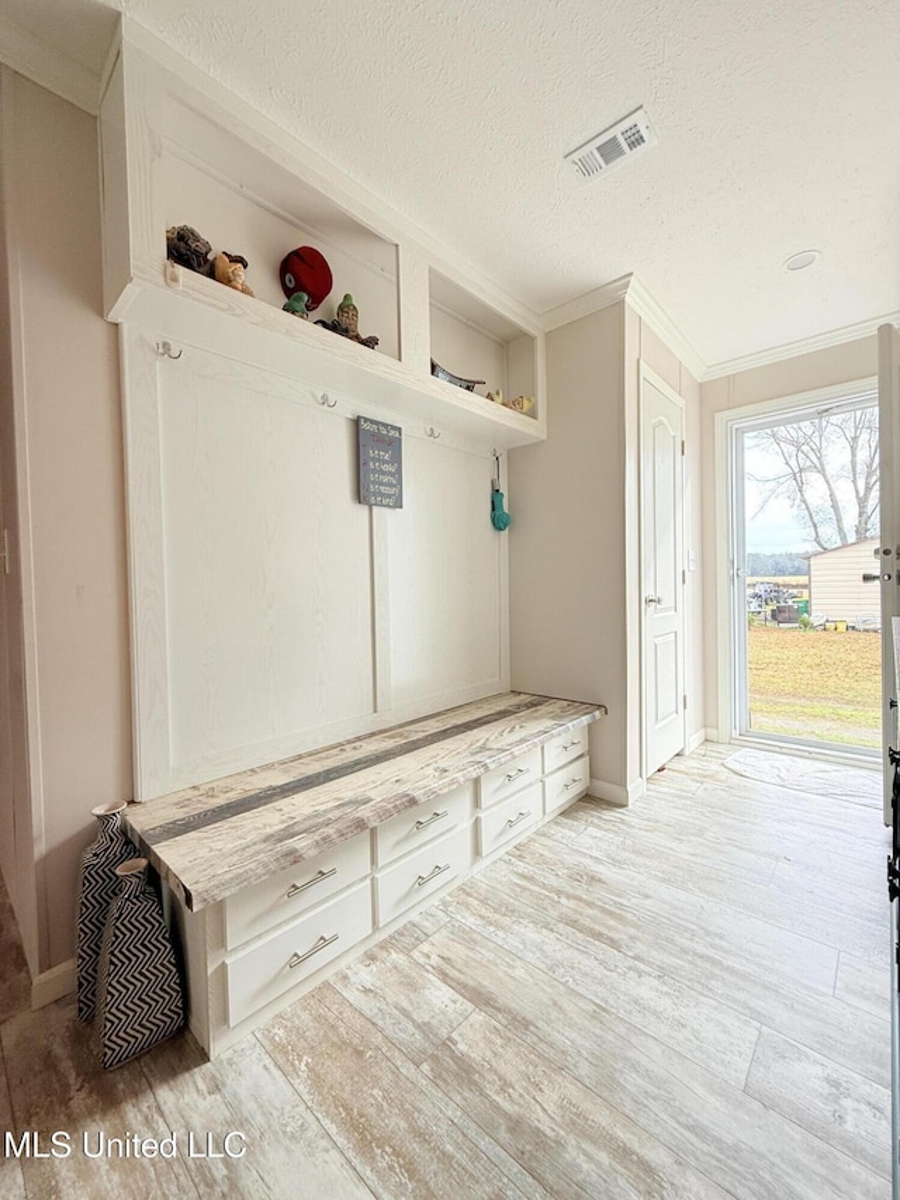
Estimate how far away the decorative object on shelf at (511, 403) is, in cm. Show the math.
Opposite edges: (485, 395), (533, 407)
Physical span ≈ 27.2 cm
Apparent span = √((533 - 485)² + (407 - 395)²) = 49 px
Focal length ≈ 490 px
Distance from the camera = focal length · physical span / apparent span = 490 · 27.2 / 49 = 272.0 cm
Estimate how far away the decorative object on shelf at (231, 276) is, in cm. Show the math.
Opposite edges: (217, 254), (251, 295)
Physical span ≈ 16.4 cm
Apparent span = √((251 - 217)² + (295 - 254)²) = 53 px
Distance from the camera = focal length · physical span / apparent span = 490 · 16.4 / 53 = 151.6 cm
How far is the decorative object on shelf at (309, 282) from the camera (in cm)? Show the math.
Opposite edges: (307, 246), (307, 312)
Physical span ≈ 24.7 cm
Apparent span = 312 - 246 = 66 px
Distance from the camera = focal length · physical span / apparent span = 490 · 24.7 / 66 = 183.4 cm
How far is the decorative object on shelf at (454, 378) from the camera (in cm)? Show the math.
Opposite edges: (430, 363), (485, 386)
Physical span ≈ 27.5 cm
Apparent span = √((485 - 430)² + (386 - 363)²) = 60 px
Distance from the camera = focal length · physical span / apparent span = 490 · 27.5 / 60 = 224.6 cm
